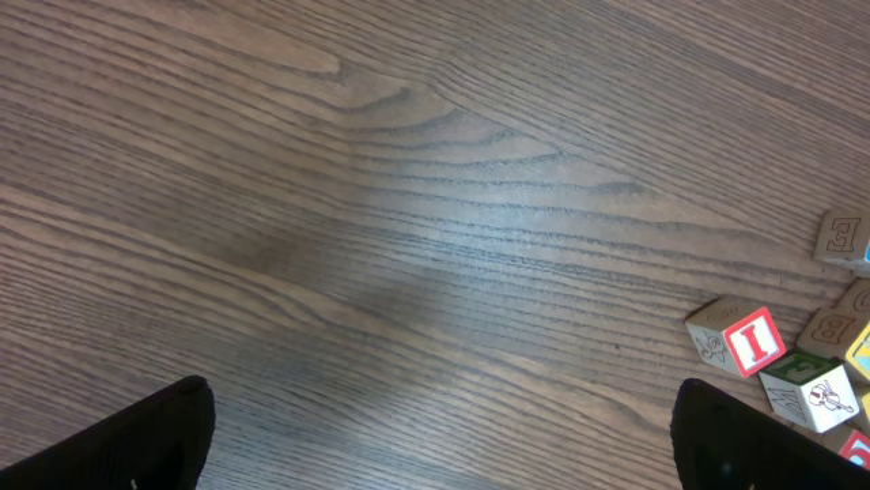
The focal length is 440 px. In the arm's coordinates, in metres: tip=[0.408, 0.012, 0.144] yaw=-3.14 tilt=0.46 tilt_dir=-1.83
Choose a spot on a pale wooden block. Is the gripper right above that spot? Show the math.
Pale wooden block: at (732, 327)
Where the gripper would land: (398, 304)
Gap right in the image ≈ 0.178 m
Gap up in the image ≈ -0.009 m
Image right, in the arm's axes = (cos(yaw), sin(yaw)) = (cos(-3.14), sin(-3.14)) = (-1.000, -0.002)
Image up, in the arm's axes = (-sin(yaw), cos(yaw)) = (0.002, -1.000)
Move = gap right × image right + gap up × image up = 0.178 × (-1.000, -0.002) + (-0.009) × (0.002, -1.000) = (-0.178, 0.009) m
Target = tip + move = (0.408, 0.012) + (-0.178, 0.009) = (0.230, 0.021) m
Length of the move = √((-0.178)² + 0.009²) = 0.178 m
Lined up (within 0.02 m)? 0.178 ≥ 0.02, so no
